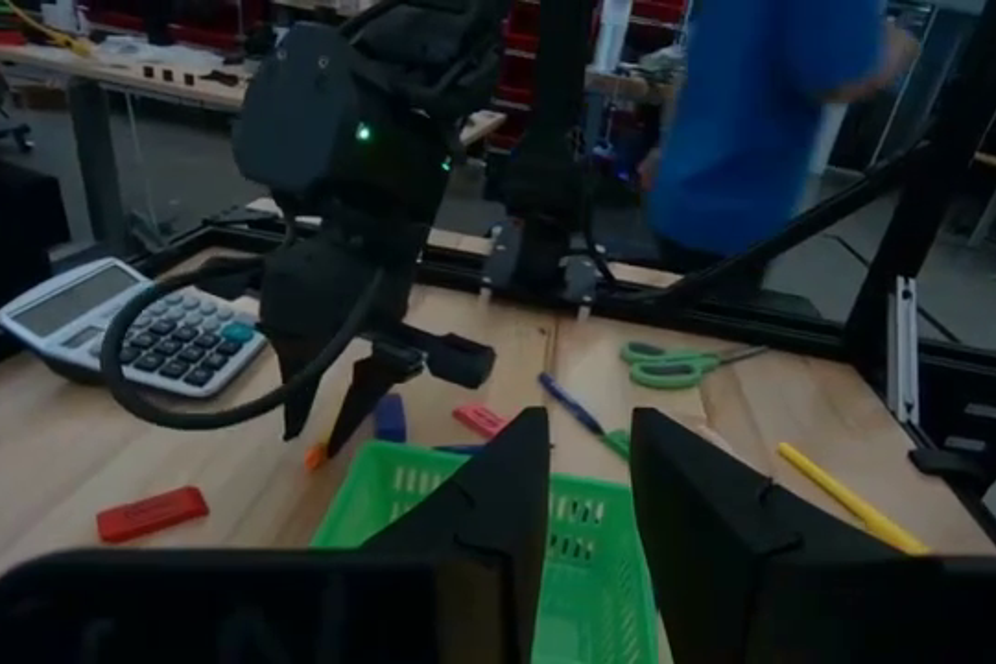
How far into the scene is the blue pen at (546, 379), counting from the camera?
approx. 0.509 metres
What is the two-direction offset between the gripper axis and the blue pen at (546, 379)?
left by 0.009 metres; down by 0.152 metres
